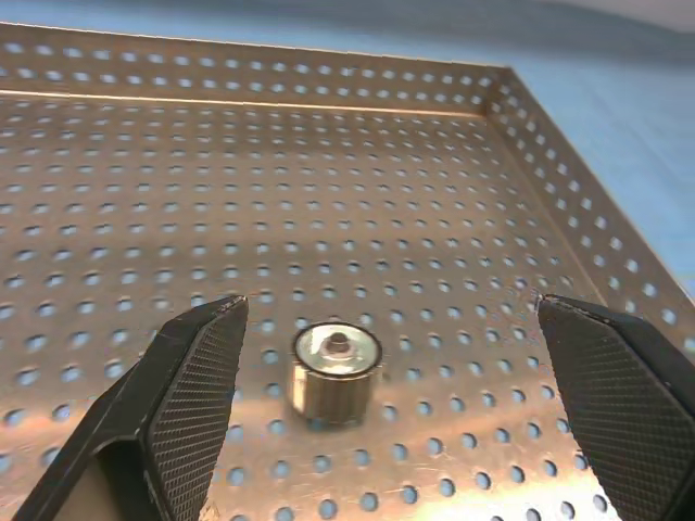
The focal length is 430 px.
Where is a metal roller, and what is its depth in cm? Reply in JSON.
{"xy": [337, 357], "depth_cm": 16.4}
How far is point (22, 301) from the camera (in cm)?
18.2
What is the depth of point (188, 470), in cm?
6.9
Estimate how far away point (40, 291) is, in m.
0.186
